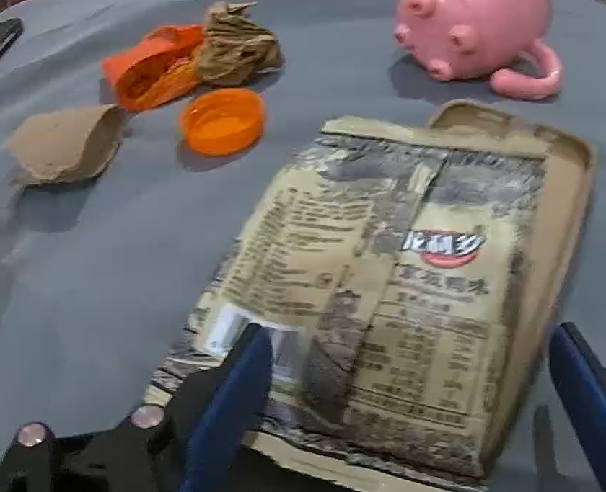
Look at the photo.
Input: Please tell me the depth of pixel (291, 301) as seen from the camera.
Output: 11.9 centimetres
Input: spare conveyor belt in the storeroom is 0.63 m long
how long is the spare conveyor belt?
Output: The spare conveyor belt is 0.63 m long.
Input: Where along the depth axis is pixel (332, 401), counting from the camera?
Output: 10.1 centimetres
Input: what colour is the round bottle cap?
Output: The cap is orange.
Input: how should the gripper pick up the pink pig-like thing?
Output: Grip it gently around its rounded body and avoid pulling on the thin curly tail.
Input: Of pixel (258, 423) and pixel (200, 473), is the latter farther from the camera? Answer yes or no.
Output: No
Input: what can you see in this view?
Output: I can see a printed food packet on a brown tray-like piece, a round cap, a pink pig-like object, a curved piece of cardboard, an orange wrapper or container and some crumpled brown paper, all on a grey surface, plus the gripper fingers.
